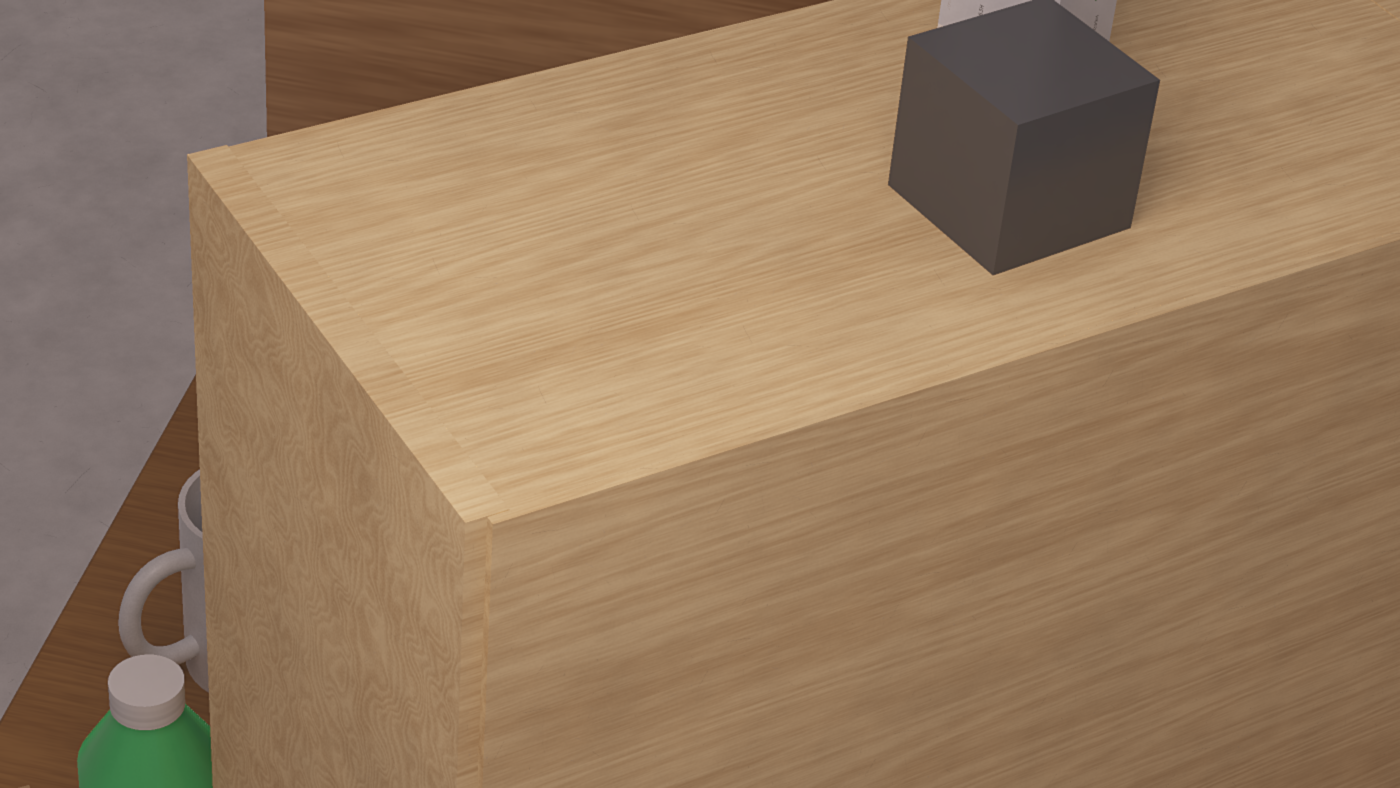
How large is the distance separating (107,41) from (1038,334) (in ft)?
7.470

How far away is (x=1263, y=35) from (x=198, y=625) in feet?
1.845

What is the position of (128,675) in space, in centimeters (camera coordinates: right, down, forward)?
(-22.9, 11.3, 118.8)

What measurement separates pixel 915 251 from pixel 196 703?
0.534 metres

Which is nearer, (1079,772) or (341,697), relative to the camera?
(341,697)

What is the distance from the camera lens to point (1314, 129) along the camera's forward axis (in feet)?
3.492

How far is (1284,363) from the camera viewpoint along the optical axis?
102.1 cm

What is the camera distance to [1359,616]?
3.754 feet

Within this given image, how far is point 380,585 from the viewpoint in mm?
943

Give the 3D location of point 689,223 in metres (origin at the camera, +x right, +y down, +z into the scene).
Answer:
(-0.004, -0.057, 0.990)

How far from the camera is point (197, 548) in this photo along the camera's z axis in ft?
4.374

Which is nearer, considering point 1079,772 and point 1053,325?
point 1053,325

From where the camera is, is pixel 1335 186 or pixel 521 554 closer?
pixel 521 554

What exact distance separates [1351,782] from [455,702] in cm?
46.5

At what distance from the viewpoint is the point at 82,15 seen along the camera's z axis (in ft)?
10.241

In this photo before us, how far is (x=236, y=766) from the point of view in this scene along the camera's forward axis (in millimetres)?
1148

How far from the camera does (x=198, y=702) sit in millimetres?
1380

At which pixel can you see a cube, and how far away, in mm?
(1021, 133), 946 mm
